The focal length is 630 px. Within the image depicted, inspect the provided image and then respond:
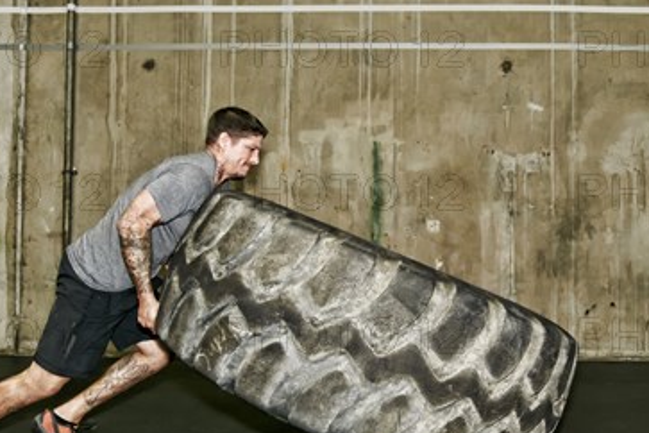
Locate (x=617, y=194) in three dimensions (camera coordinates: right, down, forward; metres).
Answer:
(1.80, -0.14, 3.70)

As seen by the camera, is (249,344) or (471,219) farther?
(471,219)

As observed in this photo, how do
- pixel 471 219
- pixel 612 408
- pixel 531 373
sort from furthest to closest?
pixel 471 219, pixel 612 408, pixel 531 373

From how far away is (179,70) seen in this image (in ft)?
13.4

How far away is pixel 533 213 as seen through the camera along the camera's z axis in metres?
3.75

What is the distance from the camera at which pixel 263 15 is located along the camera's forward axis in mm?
4069

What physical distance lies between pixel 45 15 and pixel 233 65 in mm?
1241

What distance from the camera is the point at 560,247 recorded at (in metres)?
3.72

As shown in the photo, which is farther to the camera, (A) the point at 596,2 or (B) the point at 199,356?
(A) the point at 596,2

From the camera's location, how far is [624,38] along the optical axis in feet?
12.4

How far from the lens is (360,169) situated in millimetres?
3906

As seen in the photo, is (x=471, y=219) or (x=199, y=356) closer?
(x=199, y=356)

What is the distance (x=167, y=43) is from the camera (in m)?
4.13

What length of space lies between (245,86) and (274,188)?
2.17 feet

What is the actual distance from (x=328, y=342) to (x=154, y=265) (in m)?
0.80

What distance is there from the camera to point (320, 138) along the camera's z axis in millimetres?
3955

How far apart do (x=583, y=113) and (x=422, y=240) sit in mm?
1269

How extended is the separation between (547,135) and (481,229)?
0.72 metres

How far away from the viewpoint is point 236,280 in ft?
5.80

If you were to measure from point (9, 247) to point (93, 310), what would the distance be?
2.26m

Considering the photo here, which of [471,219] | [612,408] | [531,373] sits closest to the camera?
[531,373]

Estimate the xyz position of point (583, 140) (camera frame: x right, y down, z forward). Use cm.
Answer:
(160, -47, 375)

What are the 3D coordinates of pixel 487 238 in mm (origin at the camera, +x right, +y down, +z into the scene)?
(1001, 137, 3774)
